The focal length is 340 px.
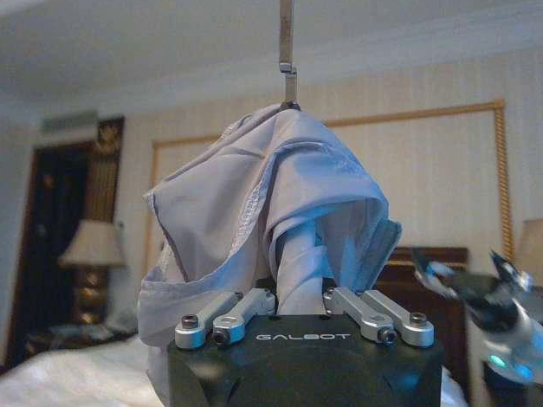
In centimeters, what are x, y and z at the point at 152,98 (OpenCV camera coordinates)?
(-98.5, -87.4, 284.4)

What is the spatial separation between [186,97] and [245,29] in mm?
793

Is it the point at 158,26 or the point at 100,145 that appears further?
the point at 100,145

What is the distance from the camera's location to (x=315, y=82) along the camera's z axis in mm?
2292

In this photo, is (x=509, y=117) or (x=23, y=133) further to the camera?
(x=23, y=133)

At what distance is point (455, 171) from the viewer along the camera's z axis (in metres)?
1.870

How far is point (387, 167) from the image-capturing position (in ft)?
6.620

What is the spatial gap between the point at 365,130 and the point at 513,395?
58.97 inches

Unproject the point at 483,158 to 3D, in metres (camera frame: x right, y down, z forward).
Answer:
(1.148, -0.246, 1.827)

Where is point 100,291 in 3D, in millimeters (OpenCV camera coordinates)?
(-1235, 638, 2460)

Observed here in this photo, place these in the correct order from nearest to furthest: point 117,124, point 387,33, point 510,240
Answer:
point 510,240
point 387,33
point 117,124

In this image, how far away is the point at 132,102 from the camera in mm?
2925

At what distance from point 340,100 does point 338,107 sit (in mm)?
54

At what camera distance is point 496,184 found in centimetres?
178.2

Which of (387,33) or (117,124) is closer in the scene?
(387,33)

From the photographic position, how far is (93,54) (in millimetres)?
2468

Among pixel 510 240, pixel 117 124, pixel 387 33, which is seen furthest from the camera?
pixel 117 124

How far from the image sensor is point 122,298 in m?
2.626

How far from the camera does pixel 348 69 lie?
221.6 centimetres

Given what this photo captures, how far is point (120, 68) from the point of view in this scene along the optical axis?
265.9 centimetres

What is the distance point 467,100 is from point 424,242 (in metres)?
0.839

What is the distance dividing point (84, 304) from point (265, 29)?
2233mm

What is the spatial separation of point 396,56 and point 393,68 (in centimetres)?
7.9
